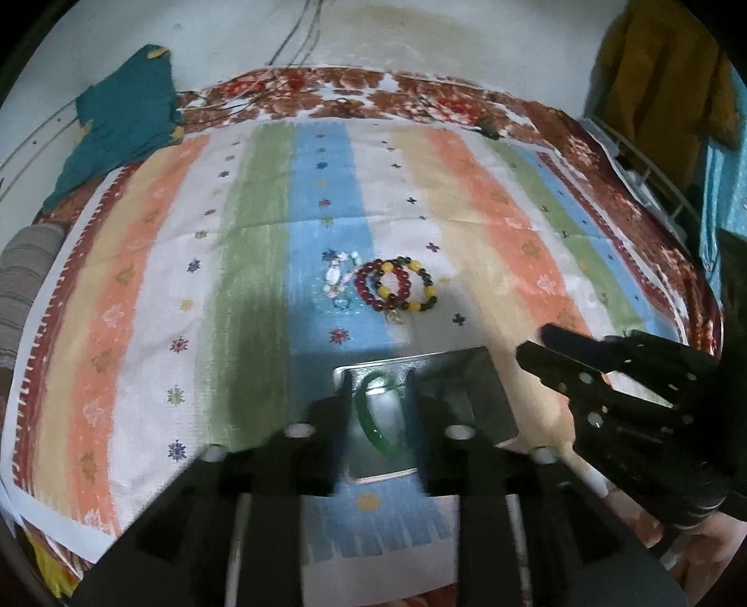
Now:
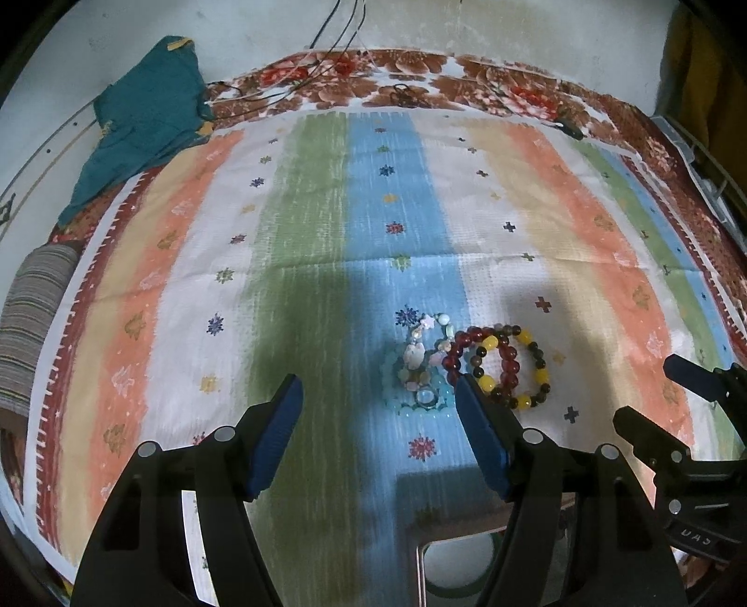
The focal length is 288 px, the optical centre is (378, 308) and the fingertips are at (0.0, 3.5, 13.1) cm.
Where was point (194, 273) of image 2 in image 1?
[176, 235]
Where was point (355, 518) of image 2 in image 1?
[291, 386]
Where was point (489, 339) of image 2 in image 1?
[385, 264]
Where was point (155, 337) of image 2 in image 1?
[143, 280]
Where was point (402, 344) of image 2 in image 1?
[325, 271]
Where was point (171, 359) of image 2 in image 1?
[156, 293]
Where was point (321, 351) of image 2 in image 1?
[269, 278]
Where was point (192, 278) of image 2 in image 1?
[174, 238]
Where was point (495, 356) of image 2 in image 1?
[391, 276]
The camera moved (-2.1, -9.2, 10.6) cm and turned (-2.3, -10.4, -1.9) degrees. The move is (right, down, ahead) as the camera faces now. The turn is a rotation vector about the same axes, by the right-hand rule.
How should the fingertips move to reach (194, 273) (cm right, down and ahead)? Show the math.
Match in image 1: (176, 235)
Lens distortion: too large to triangulate
Depth ≈ 28.1 cm
Right of the camera ≈ -21.2 cm
Down from the camera ≈ -4.0 cm
Offset = (right, down, depth) - fingertips = (-21.2, -4.0, 28.1) - (0.0, 3.5, 13.1) = (-21.2, -7.5, 15.0) cm
Is that point where the fingertips would close? no
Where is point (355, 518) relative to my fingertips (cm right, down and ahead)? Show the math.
Match in image 1: (291, 386)
Lens distortion: too large to triangulate
Depth ≈ 17.0 cm
Right of the camera ≈ -1.7 cm
Down from the camera ≈ 15.5 cm
Offset = (right, down, depth) - fingertips = (-1.7, 15.5, 17.0) - (0.0, 3.5, 13.1) = (-1.7, 12.0, 3.9) cm
Is that point where the fingertips would close? no
